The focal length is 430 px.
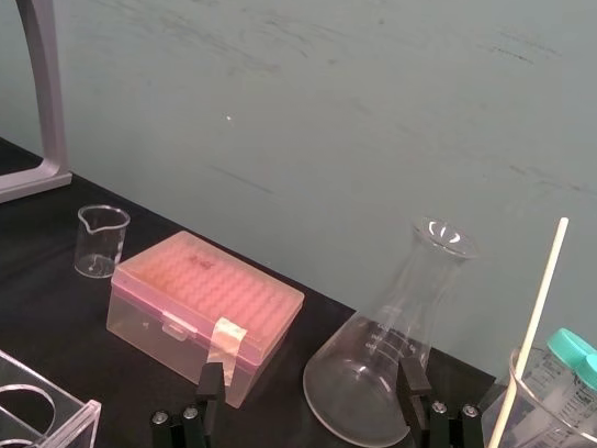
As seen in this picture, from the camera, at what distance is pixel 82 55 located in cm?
72.9

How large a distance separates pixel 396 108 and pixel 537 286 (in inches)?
12.85

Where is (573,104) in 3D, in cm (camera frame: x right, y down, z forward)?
(34.4, -14.9, 54.7)

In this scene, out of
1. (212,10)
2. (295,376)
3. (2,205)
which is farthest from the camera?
(212,10)

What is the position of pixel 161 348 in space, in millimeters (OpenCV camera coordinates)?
(-92, 84, 286)

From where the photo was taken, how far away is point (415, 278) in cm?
26.5

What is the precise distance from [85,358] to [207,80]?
0.509m

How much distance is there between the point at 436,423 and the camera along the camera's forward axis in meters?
0.146

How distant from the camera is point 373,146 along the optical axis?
2.082 ft

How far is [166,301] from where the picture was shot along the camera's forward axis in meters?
0.275

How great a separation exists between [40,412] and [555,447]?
301mm

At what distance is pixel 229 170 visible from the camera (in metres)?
0.717

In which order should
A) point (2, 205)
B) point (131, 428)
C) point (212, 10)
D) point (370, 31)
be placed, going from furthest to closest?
point (212, 10)
point (370, 31)
point (2, 205)
point (131, 428)

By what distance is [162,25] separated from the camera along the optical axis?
66.9 centimetres

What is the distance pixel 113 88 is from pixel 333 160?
15.84 inches

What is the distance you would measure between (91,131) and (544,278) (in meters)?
0.757

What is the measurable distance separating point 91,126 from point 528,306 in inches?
30.97

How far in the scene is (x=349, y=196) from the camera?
669 millimetres

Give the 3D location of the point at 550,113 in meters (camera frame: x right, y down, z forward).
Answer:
(0.321, -0.141, 0.557)

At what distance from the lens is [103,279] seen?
346 millimetres

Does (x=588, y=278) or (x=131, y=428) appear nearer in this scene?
(x=131, y=428)

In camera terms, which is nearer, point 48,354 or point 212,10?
point 48,354

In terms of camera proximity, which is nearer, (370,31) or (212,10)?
(370,31)
